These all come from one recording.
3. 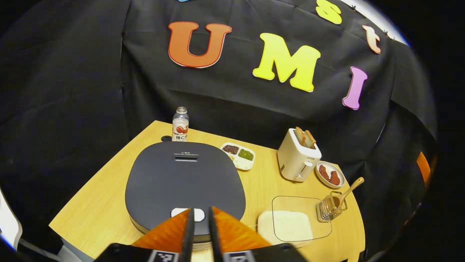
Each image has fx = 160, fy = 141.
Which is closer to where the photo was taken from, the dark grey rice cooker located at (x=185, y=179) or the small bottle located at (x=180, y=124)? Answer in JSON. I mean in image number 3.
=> {"estimate": "dark grey rice cooker"}
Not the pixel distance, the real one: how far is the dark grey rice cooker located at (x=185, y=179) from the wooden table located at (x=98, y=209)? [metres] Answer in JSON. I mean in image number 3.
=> {"estimate_m": 0.298}
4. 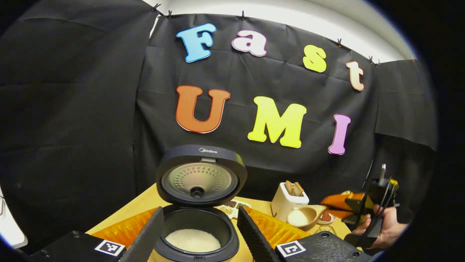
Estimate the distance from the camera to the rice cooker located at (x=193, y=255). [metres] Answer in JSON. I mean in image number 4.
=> {"estimate_m": 0.230}
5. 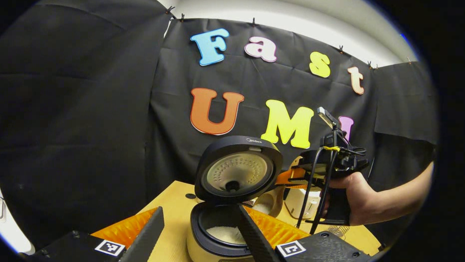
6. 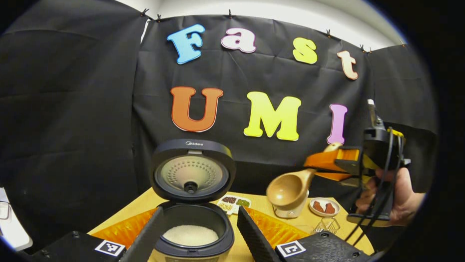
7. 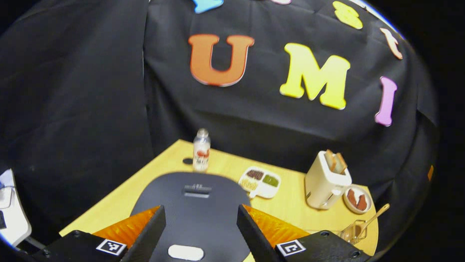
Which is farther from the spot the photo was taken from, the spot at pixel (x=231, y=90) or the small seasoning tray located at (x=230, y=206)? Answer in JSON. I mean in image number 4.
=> {"estimate": "spot at pixel (x=231, y=90)"}
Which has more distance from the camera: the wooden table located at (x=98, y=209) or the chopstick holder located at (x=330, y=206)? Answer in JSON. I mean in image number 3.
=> {"estimate": "chopstick holder"}
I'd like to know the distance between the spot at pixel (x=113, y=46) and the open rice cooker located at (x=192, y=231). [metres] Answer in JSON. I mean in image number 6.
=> {"estimate_m": 1.102}
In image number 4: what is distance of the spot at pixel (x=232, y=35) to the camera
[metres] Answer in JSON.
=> {"estimate_m": 0.832}
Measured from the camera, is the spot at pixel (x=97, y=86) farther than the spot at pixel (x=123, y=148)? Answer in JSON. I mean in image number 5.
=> {"estimate": false}
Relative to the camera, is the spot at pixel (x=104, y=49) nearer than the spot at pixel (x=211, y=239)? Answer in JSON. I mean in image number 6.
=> {"estimate": false}
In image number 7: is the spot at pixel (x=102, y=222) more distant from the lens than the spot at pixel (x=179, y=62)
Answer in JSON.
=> {"estimate": false}
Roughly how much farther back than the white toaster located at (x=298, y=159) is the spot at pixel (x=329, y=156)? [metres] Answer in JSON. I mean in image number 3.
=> {"estimate_m": 0.307}
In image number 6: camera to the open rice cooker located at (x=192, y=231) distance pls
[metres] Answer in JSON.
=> {"estimate_m": 0.388}
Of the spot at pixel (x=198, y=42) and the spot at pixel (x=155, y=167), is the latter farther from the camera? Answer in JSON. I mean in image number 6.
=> {"estimate": false}
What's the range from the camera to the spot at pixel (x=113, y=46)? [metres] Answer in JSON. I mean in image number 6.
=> {"estimate_m": 0.609}
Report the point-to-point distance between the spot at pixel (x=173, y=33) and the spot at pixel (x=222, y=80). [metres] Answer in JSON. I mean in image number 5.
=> {"estimate_m": 0.529}
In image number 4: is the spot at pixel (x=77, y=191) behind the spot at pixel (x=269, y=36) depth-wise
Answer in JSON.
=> {"estimate": false}
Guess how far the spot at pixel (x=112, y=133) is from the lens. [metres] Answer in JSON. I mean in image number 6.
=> {"estimate_m": 0.710}
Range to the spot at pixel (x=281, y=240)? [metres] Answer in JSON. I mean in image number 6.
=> {"estimate_m": 0.079}
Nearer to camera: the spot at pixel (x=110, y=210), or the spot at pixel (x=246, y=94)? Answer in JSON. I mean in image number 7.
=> {"estimate": "spot at pixel (x=110, y=210)"}
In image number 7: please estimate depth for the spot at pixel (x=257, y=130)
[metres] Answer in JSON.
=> {"estimate_m": 0.754}
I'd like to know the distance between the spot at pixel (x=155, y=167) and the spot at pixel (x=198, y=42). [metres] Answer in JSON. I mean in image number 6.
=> {"estimate_m": 0.887}
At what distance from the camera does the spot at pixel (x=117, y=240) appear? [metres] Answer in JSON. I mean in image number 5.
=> {"estimate_m": 0.059}
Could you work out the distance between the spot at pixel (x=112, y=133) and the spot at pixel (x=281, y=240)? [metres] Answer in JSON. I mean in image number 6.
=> {"estimate_m": 0.950}
